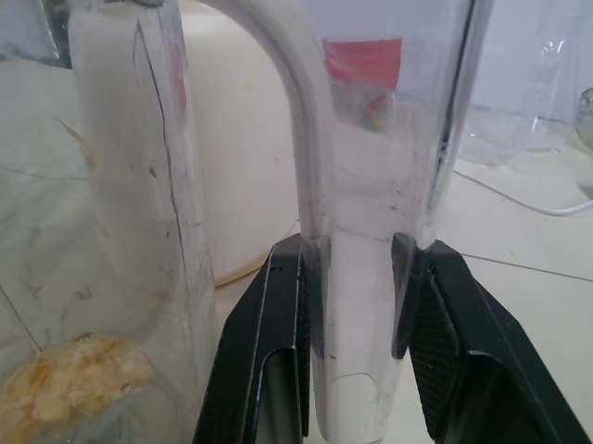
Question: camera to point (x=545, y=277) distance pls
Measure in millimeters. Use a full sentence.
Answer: Point (x=545, y=277) appears at a camera distance of 259 mm.

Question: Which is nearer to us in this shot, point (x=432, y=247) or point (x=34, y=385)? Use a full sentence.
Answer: Between point (x=432, y=247) and point (x=34, y=385), the one more in the foreground is point (x=432, y=247).

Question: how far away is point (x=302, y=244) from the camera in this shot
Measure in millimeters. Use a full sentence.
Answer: Point (x=302, y=244) is at a depth of 79 mm.

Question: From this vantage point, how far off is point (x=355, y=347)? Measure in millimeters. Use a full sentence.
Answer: In this image, the depth of point (x=355, y=347) is roughly 80 mm.

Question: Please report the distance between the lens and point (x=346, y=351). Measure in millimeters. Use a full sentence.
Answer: From the lens, point (x=346, y=351) is about 81 mm away.

